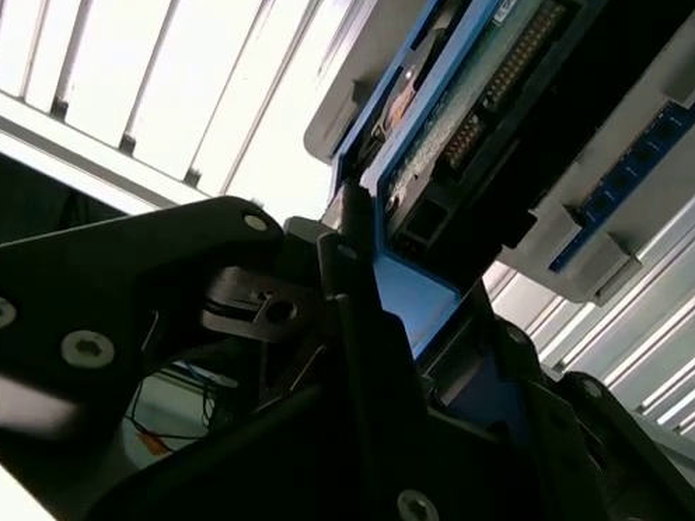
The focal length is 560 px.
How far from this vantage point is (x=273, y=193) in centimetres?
33.3

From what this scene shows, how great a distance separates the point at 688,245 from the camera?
1.097 ft

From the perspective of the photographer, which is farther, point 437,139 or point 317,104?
point 317,104

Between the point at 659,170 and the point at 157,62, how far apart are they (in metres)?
0.279

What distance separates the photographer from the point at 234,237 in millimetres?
105

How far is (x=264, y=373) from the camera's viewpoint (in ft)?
0.352

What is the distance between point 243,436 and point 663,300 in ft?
1.169

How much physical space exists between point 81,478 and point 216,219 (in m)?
0.053

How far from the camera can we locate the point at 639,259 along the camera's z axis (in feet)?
1.119

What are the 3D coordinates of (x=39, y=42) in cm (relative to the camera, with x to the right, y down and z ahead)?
(-16.1, -11.4, 29.6)

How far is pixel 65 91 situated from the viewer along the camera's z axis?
12.19 inches

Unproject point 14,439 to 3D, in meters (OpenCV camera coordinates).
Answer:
(-0.042, 0.023, 0.070)

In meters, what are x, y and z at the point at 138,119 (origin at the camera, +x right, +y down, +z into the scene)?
(-0.117, -0.079, 0.315)

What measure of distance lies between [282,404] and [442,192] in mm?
65

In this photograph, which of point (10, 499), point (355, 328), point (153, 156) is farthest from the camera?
point (153, 156)

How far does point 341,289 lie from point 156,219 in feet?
0.118

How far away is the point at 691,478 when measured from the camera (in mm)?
434

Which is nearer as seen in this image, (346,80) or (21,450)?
(21,450)

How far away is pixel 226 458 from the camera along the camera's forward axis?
0.070 m

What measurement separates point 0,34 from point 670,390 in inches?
18.75

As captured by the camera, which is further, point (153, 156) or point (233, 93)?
point (153, 156)

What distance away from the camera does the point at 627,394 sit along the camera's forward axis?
15.60 inches

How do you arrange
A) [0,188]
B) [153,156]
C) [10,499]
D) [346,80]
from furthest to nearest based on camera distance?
[0,188] → [153,156] → [346,80] → [10,499]
